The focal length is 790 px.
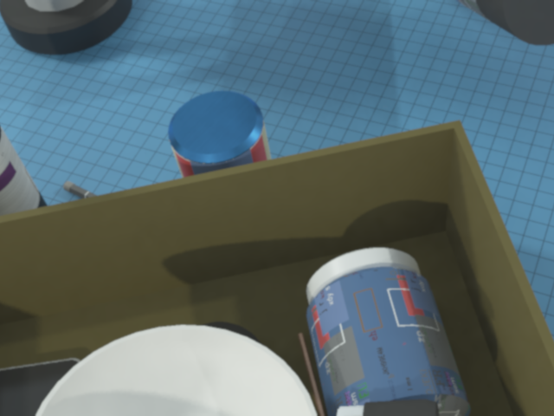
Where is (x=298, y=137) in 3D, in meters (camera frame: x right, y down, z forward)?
(0.018, -0.061, 0.685)

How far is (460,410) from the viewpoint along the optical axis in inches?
18.11

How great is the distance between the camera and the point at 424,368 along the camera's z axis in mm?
455

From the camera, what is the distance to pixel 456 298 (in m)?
0.570

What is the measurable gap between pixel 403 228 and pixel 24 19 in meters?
0.432

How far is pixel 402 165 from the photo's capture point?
533mm

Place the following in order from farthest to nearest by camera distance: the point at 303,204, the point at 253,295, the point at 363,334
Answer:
1. the point at 253,295
2. the point at 303,204
3. the point at 363,334

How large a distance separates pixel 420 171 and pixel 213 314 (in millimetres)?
184

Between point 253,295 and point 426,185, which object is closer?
point 426,185

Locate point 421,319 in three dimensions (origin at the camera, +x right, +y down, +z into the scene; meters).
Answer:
(0.087, 0.067, 0.479)

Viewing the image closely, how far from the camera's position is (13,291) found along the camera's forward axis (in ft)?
1.882

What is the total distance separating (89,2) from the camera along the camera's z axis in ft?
2.544

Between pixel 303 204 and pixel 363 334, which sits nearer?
pixel 363 334

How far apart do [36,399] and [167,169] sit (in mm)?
221

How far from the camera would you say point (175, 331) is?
0.483m

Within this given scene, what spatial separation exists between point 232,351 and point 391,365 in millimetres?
97

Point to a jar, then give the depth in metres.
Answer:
[380, 334], 0.468 metres

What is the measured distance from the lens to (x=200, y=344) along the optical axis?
0.486 meters
